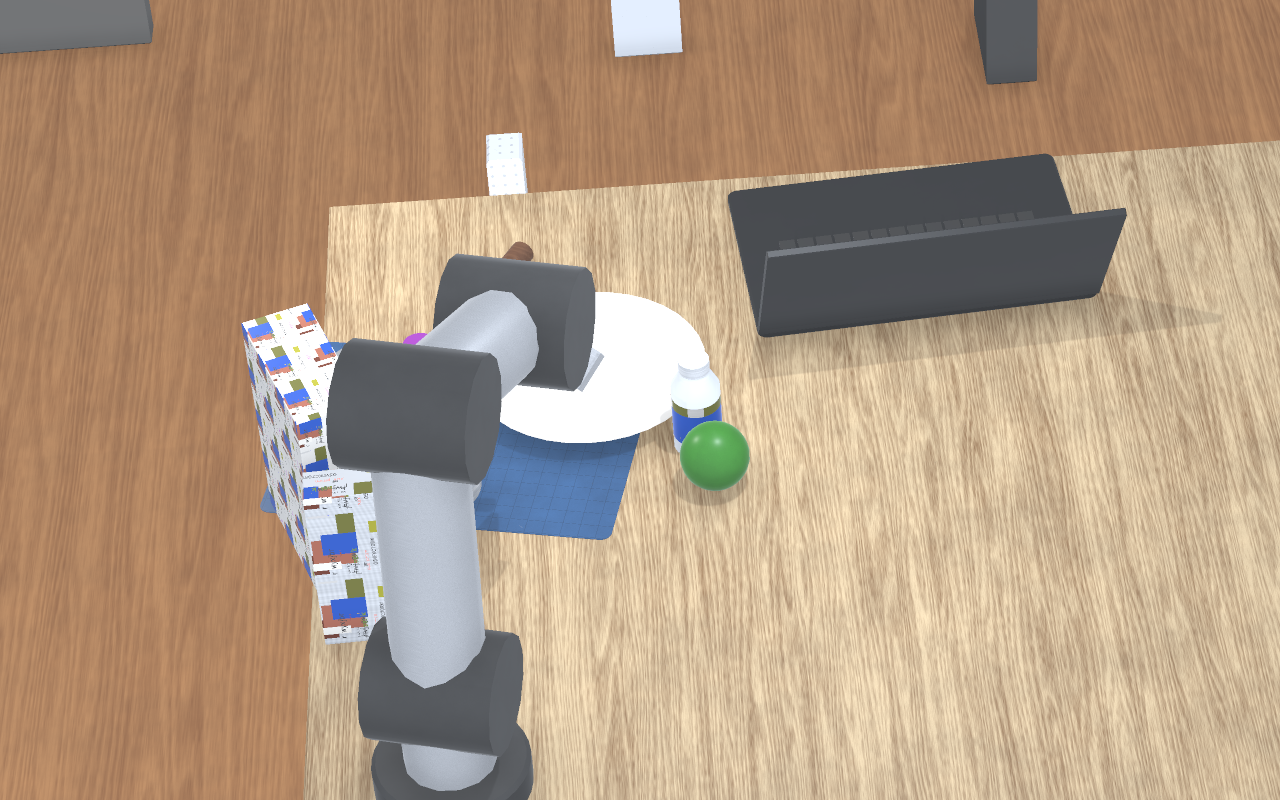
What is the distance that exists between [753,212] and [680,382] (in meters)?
0.370

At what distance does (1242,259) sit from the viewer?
149.62 inches

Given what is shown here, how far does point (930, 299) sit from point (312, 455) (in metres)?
0.688

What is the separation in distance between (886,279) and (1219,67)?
199.7 cm

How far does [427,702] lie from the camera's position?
3.176 meters

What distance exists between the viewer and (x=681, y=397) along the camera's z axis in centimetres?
357.4

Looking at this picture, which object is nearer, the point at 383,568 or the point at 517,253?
the point at 383,568

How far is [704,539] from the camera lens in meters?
3.530

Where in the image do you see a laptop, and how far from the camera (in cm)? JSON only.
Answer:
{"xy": [922, 258], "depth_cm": 359.9}

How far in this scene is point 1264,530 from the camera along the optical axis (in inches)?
137.52

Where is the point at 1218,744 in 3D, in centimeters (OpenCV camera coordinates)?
(50.6, 30.2, 328.8)

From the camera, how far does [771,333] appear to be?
12.289 ft

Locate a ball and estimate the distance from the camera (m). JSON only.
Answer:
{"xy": [714, 455], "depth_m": 3.536}

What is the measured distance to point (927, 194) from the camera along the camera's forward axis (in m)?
3.894

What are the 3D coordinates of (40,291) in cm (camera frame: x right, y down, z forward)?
(-84.1, -15.2, 526.8)

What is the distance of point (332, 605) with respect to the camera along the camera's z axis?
3.420 m

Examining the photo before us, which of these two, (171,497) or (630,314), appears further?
(171,497)

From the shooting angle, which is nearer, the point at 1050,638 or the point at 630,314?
the point at 1050,638

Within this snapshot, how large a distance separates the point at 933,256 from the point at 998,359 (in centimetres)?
16.1
